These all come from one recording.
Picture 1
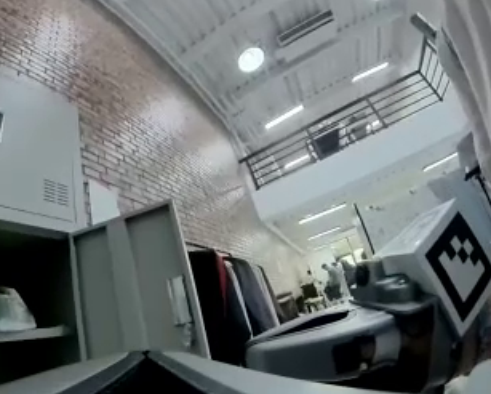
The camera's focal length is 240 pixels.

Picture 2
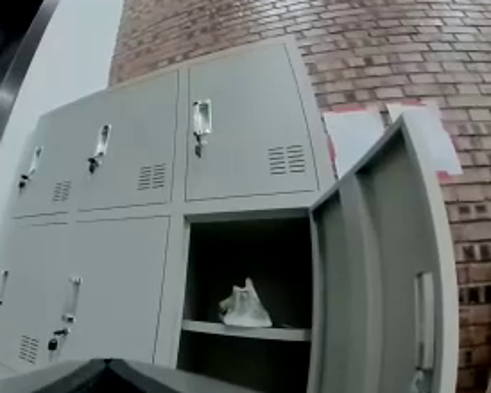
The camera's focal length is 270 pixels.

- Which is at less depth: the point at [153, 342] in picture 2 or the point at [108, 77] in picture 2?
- That's the point at [153, 342] in picture 2.
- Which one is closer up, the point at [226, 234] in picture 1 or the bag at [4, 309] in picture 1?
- That's the bag at [4, 309] in picture 1.
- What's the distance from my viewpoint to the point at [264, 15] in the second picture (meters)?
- Its depth is about 1.42 metres.
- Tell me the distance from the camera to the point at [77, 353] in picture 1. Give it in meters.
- Somewhere near 0.35 metres.
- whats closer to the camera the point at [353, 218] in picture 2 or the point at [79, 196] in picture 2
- The point at [353, 218] in picture 2 is nearer the lens.
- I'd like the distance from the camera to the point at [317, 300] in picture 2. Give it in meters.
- Estimated at 0.46 metres.
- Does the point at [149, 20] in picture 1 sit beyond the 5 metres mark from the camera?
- No.
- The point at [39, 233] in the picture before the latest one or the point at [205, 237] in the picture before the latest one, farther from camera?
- The farther one is the point at [205, 237] in the picture before the latest one.
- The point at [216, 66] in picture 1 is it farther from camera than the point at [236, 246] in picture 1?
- Yes.
